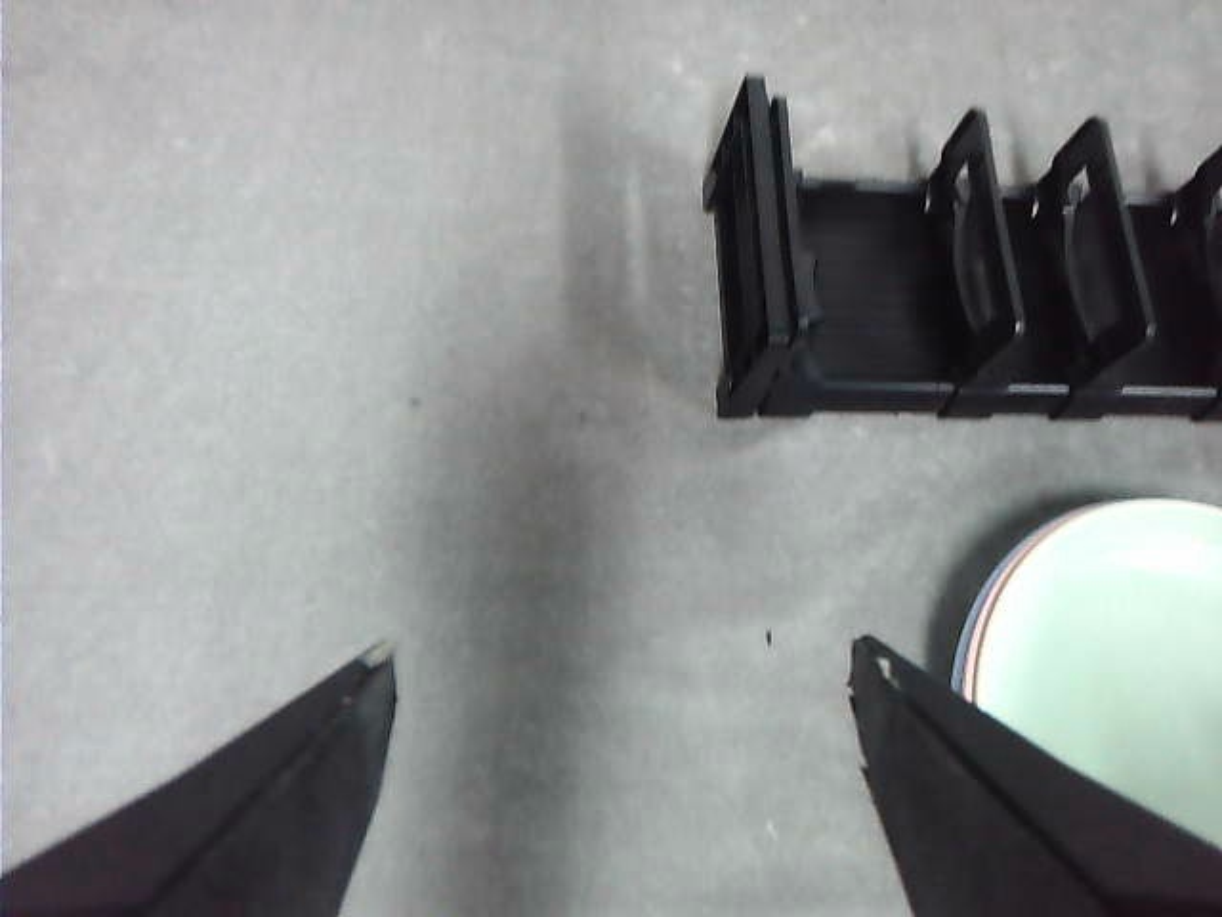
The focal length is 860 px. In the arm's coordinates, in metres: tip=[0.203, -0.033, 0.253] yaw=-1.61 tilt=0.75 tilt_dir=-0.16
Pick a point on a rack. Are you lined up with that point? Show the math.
Rack: at (957, 295)
Where the gripper would land if lowered vertically: (559, 762)
Error right in the image ≈ 0.177 m
Error up in the image ≈ 0.204 m
Image right, in the arm's axes = (cos(yaw), sin(yaw)) = (cos(-1.61), sin(-1.61)) = (-0.039, -0.999)
Image up, in the arm's axes = (-sin(yaw), cos(yaw)) = (0.999, -0.039)
Move = error right * image right + error up * image up = 0.177 * (-0.039, -0.999) + 0.204 * (0.999, -0.039) = (0.197, -0.185) m
New position = tip + move = (0.203, -0.033) + (0.197, -0.185) = (0.400, -0.218) m
Distance to move = sqrt(0.197^2 + (-0.185)^2) = 0.270 m
Lined up (within 0.02 m)? 0.270 >= 0.02, so no
